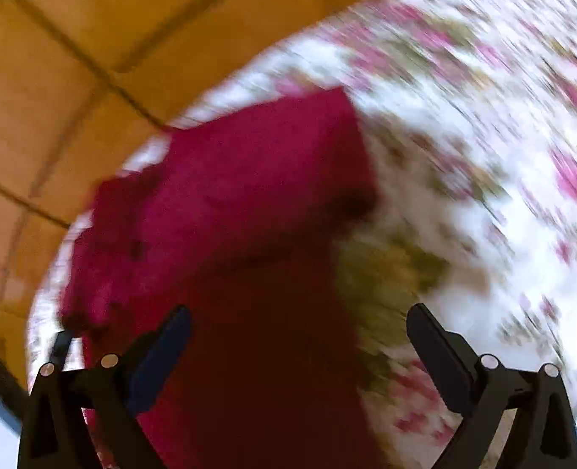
Q1. I need to know which of the spot at pixel (421, 376) and the spot at pixel (326, 349) is farther from the camera.
A: the spot at pixel (421, 376)
B: the spot at pixel (326, 349)
A1. B

Q2. Depth to the floral bedspread seen at (510, 163), please.
A: 281 mm
B: 1007 mm
C: 148 mm
D: 532 mm
A2. C

Q3. Which of the two, the spot at pixel (350, 386) or the spot at pixel (333, 273), is further from the camera?
A: the spot at pixel (350, 386)
B: the spot at pixel (333, 273)
A3. B

Q4. Please report the distance between the lens and the spot at pixel (347, 452).
A: 127 mm
B: 21 mm
C: 38 mm
D: 69 mm
A4. A

